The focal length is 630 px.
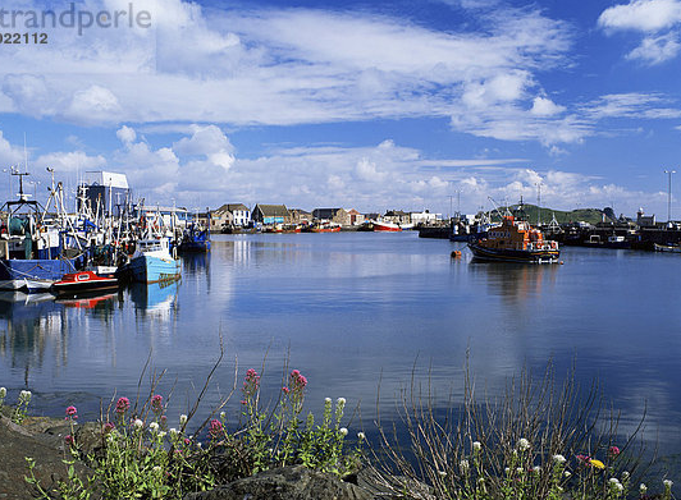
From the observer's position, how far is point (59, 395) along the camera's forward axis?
16.5 m

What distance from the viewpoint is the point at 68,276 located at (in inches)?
1549

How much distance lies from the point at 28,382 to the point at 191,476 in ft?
48.6

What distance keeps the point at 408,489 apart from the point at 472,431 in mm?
6726

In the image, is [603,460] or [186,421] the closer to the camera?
[186,421]

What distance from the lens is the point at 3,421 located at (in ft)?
24.1

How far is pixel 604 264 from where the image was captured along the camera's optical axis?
76.8m

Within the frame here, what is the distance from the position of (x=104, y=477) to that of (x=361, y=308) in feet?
101

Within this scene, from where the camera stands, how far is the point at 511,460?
226 inches

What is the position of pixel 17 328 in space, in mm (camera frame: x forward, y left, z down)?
(29100, 14872, 3601)

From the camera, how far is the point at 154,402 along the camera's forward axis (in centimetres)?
632

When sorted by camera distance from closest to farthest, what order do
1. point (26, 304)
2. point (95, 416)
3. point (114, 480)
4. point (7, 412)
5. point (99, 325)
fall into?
point (114, 480), point (7, 412), point (95, 416), point (99, 325), point (26, 304)

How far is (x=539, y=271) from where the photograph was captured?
64.5m

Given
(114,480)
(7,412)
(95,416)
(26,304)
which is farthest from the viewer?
(26,304)

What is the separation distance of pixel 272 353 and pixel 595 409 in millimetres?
11235

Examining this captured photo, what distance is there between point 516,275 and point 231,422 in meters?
50.7

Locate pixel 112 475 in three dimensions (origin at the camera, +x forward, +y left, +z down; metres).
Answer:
(4.85, 1.76, 1.74)

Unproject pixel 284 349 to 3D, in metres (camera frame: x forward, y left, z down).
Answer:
(23.21, 2.05, 3.69)

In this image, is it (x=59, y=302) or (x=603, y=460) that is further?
(x=59, y=302)

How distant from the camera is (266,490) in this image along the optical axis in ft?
15.2

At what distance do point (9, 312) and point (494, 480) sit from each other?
110 feet

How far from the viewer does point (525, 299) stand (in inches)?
1621

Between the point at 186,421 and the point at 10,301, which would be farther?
the point at 10,301
